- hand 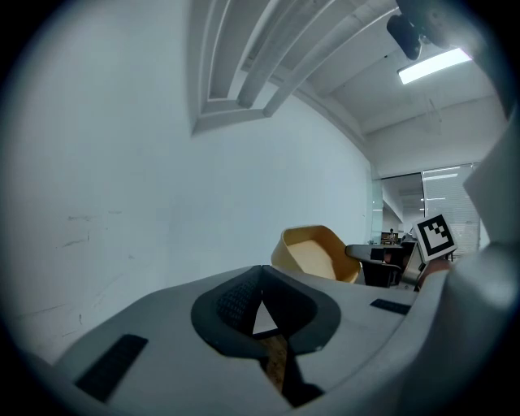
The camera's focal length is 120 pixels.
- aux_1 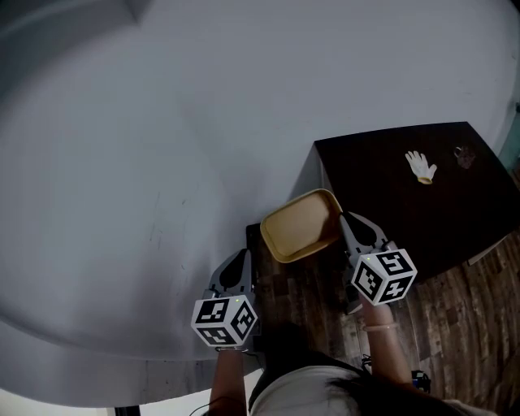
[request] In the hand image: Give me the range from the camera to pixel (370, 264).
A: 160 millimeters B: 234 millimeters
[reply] A: 160 millimeters
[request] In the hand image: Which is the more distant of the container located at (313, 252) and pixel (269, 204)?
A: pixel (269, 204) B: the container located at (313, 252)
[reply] A: pixel (269, 204)
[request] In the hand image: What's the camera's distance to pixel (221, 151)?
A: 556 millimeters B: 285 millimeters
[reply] B: 285 millimeters
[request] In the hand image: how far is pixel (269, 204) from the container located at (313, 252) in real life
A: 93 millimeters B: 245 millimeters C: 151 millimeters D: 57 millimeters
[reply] B: 245 millimeters
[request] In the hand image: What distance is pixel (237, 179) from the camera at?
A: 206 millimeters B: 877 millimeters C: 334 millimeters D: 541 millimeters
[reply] C: 334 millimeters
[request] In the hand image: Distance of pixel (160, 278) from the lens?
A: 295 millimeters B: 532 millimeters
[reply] A: 295 millimeters
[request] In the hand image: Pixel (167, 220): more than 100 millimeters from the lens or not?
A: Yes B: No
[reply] A: Yes
